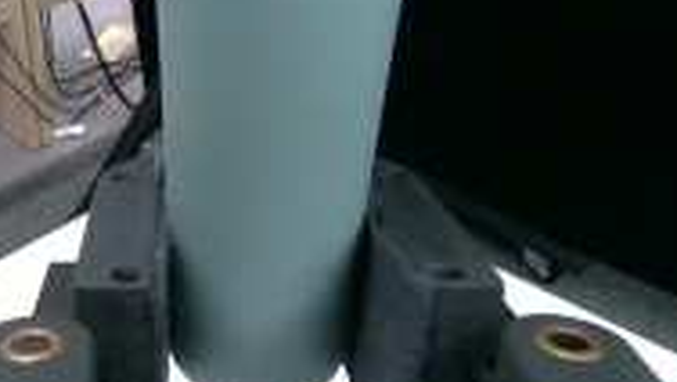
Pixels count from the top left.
Depth-wise, of the point at column 487, row 88 and the handle @ column 279, row 52, the nearer is the handle @ column 279, row 52.
Seen from the camera, of the point at column 426, row 354 and the point at column 27, row 200 the further one is the point at column 27, row 200.
From the lens, the point at column 16, row 81 is about 1.603 m away.
With the point at column 358, row 336 set to zero depth, the point at column 16, row 73 sits at 1.500 m.
The camera sees the point at column 646, row 84 at a depth of 0.975 m.
The straight-line distance between the point at column 16, row 81 and the handle @ column 279, row 52 is 1.696 m.
